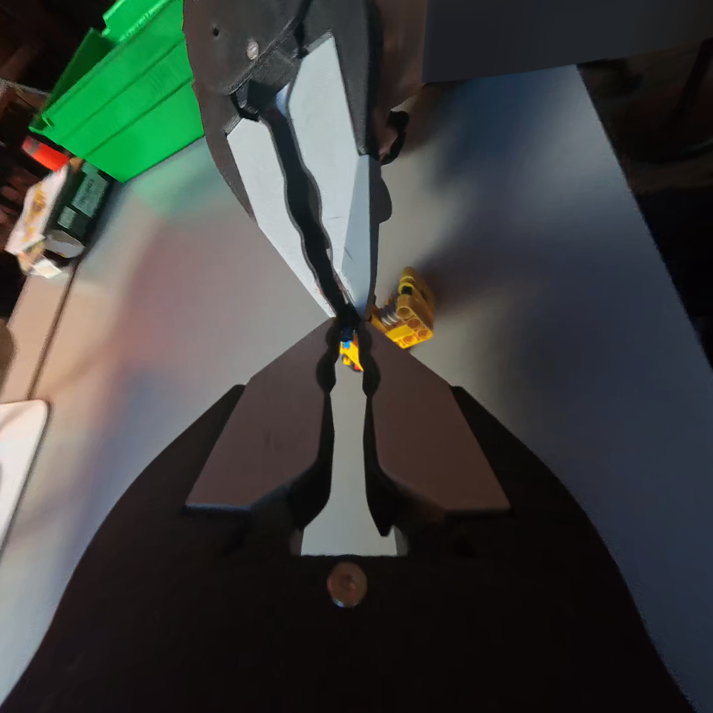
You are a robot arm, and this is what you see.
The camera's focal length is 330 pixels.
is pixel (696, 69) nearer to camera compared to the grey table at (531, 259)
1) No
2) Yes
1
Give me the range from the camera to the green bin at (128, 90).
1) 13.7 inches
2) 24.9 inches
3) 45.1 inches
1
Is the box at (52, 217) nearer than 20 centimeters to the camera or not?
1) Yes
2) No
2
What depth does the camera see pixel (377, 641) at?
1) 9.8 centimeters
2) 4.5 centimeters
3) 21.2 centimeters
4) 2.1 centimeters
2
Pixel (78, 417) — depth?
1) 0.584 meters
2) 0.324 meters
2
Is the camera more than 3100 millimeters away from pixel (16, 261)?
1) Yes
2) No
2
